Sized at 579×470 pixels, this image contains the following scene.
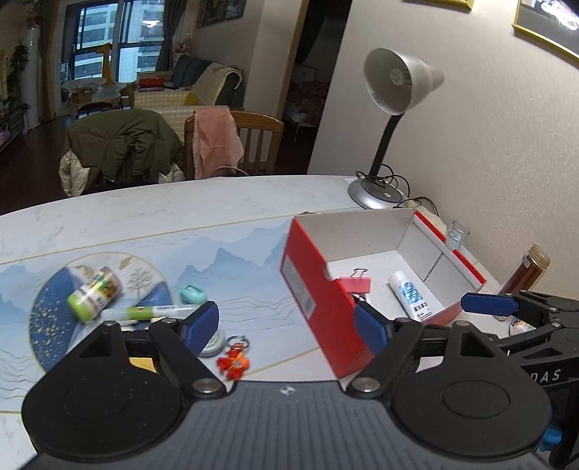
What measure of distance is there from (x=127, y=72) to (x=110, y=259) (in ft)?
15.154

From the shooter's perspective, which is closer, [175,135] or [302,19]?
[175,135]

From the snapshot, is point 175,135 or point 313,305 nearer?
point 313,305

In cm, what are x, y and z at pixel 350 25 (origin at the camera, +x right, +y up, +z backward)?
(27.5, 93.1, -87.1)

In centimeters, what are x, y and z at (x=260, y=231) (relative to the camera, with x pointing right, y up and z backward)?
(-5.0, 1.8, -51.8)

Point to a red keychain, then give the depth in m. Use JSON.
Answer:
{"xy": [233, 363], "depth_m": 0.293}

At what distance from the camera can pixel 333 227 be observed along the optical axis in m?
0.432

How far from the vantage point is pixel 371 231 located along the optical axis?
0.479m

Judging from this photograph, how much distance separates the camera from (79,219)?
0.433 meters

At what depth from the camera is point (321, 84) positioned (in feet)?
12.351

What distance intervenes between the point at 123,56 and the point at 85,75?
71.0 cm

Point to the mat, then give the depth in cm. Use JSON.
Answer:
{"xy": [239, 252], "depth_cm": 46.3}

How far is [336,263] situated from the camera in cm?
48.7

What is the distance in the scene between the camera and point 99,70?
2895mm

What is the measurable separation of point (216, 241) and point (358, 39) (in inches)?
40.07

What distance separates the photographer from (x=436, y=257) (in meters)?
0.458

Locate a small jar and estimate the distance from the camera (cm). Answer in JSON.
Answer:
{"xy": [94, 293], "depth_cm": 28.6}

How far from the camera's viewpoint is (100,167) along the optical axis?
38.63 inches

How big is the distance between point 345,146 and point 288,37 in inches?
51.76

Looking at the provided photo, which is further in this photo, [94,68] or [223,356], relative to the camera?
[94,68]
